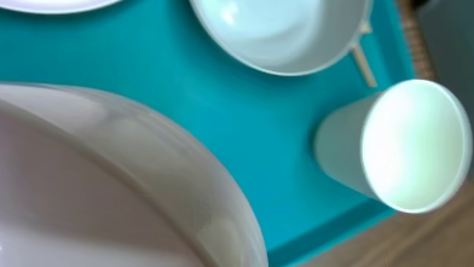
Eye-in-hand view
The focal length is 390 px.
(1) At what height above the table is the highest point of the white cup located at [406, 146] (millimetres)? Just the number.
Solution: 88
